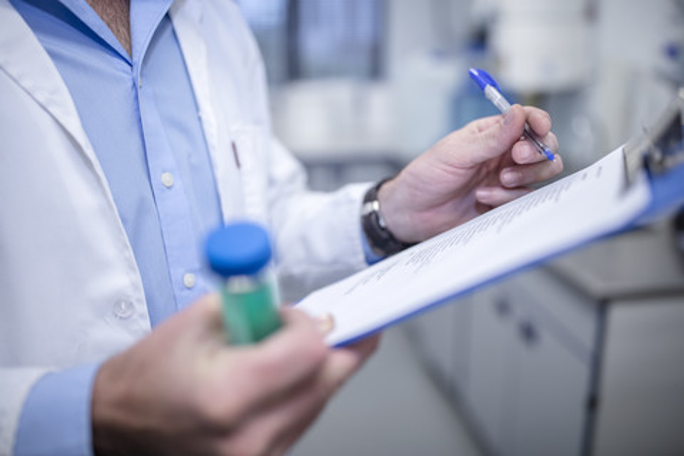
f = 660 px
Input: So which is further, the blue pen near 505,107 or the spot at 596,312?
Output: Given the blue pen near 505,107 and the spot at 596,312, the farther one from the lens is the spot at 596,312.
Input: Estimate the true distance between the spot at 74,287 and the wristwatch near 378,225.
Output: The actual distance between the spot at 74,287 and the wristwatch near 378,225 is close to 11.3 inches.
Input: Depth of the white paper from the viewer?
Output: Seen from the camera, the white paper lies at a depth of 16.2 inches.
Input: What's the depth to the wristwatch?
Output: The wristwatch sits 25.8 inches from the camera.
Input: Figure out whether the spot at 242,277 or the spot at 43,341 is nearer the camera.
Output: Of the spot at 43,341 and the spot at 242,277, the shallower in depth is the spot at 242,277.
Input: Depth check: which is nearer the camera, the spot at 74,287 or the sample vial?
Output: Weighing the spot at 74,287 against the sample vial for camera distance, the nearer is the sample vial.
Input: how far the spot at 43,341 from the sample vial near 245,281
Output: The actual distance between the spot at 43,341 and the sample vial near 245,281 is close to 10.1 inches.
